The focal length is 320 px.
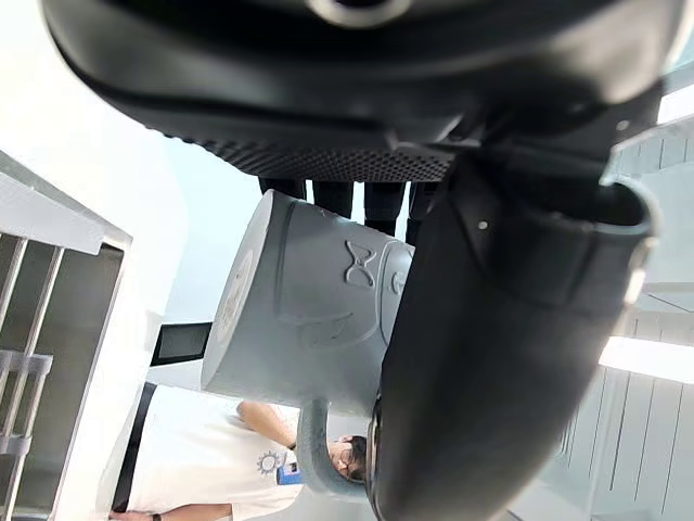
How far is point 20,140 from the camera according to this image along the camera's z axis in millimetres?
192

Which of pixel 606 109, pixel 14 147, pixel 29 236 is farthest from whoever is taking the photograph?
pixel 29 236

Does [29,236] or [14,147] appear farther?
[29,236]

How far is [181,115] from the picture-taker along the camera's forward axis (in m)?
0.052

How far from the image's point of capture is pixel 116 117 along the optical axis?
0.331 metres

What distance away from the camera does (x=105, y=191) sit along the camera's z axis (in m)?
0.352

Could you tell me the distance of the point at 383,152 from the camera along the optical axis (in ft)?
0.217

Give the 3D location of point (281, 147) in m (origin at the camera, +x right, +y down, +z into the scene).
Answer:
(-0.016, -0.025, 0.063)

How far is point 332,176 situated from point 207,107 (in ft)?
0.117

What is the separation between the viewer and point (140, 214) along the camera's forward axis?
1.663 ft

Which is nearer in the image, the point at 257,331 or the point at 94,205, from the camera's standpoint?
the point at 257,331

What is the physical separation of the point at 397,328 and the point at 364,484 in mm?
50

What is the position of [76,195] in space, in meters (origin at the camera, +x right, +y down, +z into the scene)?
(-0.261, -0.073, 0.290)

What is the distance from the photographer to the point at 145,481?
1025 mm

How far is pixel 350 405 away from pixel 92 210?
15.04 inches

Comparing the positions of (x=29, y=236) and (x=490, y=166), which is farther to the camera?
(x=29, y=236)

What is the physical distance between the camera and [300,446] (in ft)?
0.286

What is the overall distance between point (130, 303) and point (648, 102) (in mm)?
742

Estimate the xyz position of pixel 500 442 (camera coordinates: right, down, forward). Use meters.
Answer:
(0.024, 0.030, 0.058)

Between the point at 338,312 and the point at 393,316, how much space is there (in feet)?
0.050

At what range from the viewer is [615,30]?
0.038 metres

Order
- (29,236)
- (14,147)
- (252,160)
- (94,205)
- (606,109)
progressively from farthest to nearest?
(94,205)
(29,236)
(14,147)
(252,160)
(606,109)

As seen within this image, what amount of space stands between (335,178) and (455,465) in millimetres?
69
